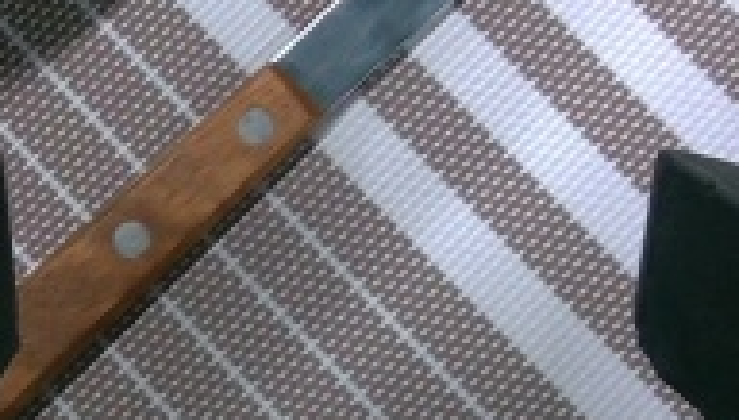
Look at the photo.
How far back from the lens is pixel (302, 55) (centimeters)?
approx. 14.8 cm
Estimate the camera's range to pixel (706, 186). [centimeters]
approx. 9.1 cm
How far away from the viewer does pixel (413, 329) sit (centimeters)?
approx. 15.5 cm
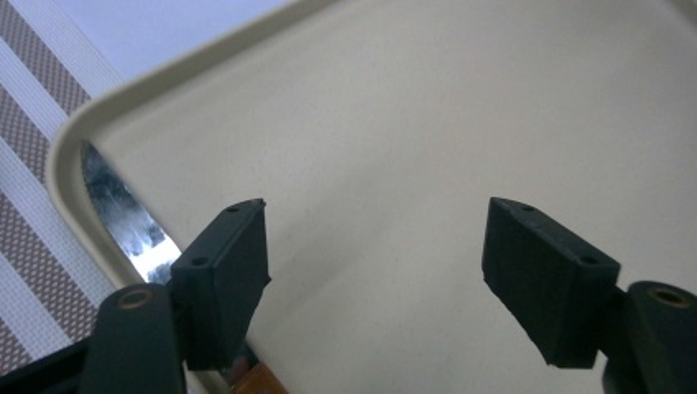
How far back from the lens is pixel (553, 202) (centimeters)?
approx. 17.7 cm
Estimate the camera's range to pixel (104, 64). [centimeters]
approx. 17.9 cm
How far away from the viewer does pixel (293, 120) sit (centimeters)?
approx. 17.5 cm
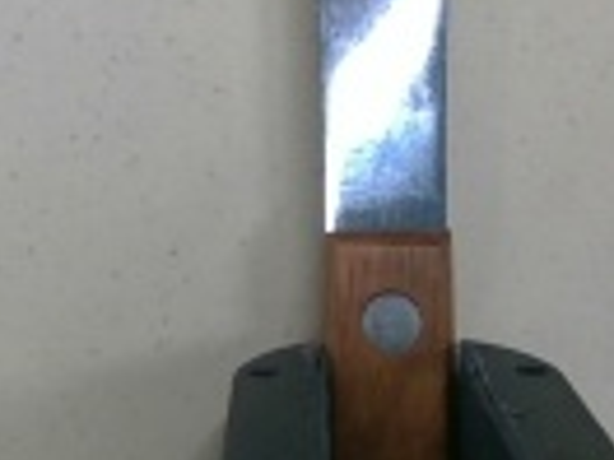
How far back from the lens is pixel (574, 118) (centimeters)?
approx. 13.1 cm
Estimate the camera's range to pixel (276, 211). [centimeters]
approx. 11.8 cm
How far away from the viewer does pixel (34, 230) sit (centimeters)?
approx. 11.0 cm
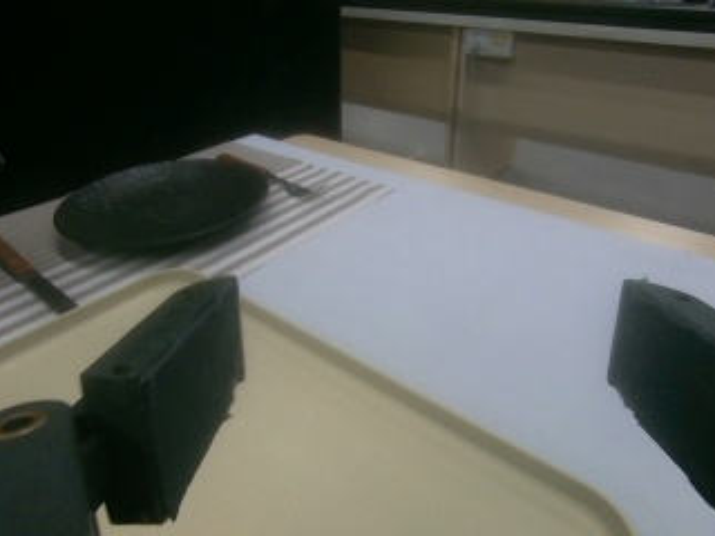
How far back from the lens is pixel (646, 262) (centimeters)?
approx. 41.8 cm
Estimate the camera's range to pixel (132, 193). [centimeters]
approx. 54.5 cm
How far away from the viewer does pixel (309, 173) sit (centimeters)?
approx. 60.7 cm
